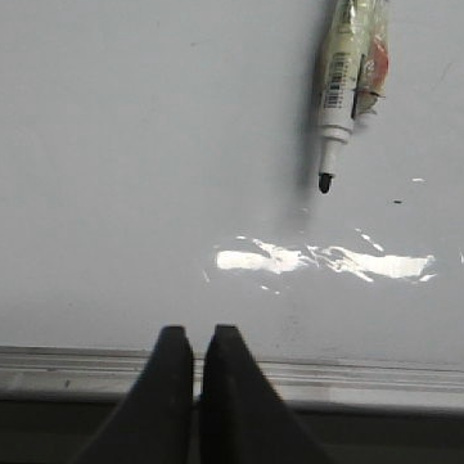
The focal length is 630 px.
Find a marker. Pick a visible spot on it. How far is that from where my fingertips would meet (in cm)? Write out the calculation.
Where the fingertips would meet: at (199, 371), depth ~ 11.6 cm
Marker: at (350, 34), depth ~ 25.8 cm
Ahead = object depth - fingertip depth = 25.8 - 11.6 = 14.2 cm
Right of the fingertips ~ 6.1 cm
Down from the fingertips ~ -9.7 cm
Straight-line distance = sqrt(ahead**2 + right**2 + down**2) = sqrt(14.2**2 + 6.1**2 + (-9.7)**2) = 18.2 cm
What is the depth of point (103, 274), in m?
0.268
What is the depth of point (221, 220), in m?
0.273
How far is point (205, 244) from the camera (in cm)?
27.2
